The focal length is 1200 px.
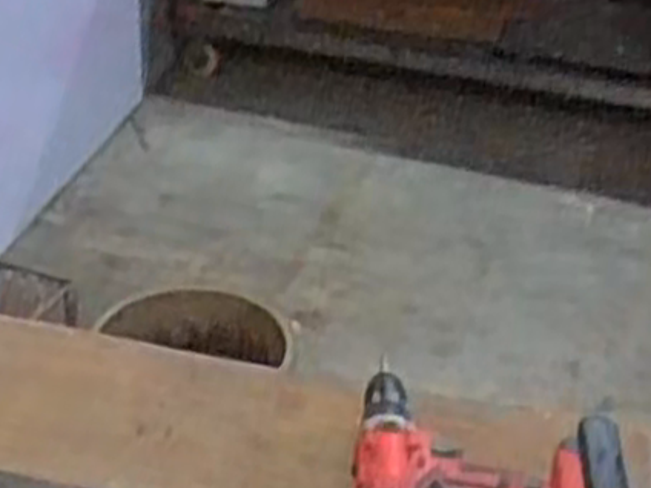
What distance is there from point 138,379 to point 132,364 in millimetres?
21

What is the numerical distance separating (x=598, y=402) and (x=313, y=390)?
1263 millimetres

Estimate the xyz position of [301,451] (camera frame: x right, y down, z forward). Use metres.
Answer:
(-0.020, 0.174, 1.005)

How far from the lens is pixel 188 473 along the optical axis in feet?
3.16

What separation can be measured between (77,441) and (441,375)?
1332mm

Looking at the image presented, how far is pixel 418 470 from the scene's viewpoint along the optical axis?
3.091ft

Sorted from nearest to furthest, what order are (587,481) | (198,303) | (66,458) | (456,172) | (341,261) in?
(587,481), (66,458), (198,303), (341,261), (456,172)

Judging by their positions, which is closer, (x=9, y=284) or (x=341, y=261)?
(x=9, y=284)

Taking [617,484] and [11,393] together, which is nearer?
[617,484]

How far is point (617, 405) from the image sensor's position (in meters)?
2.21

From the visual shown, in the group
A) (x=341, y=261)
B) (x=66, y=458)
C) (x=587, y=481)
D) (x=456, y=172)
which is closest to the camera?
(x=587, y=481)

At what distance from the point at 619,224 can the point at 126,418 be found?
1.97 m

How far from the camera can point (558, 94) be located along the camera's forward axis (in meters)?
2.89

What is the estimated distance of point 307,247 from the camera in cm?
255.6

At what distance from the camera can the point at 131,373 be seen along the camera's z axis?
107.0cm

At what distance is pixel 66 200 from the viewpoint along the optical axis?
2608 millimetres

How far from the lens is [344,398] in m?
1.07

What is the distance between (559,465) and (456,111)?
2075 millimetres

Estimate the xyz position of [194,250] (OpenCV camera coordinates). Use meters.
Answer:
(-0.285, 0.015, 2.603)

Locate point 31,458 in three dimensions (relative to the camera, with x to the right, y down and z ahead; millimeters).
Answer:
(-251, 183, 1031)

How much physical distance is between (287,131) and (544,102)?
63.1 centimetres

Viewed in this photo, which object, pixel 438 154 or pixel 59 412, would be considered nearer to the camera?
pixel 59 412

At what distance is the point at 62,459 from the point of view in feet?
3.34
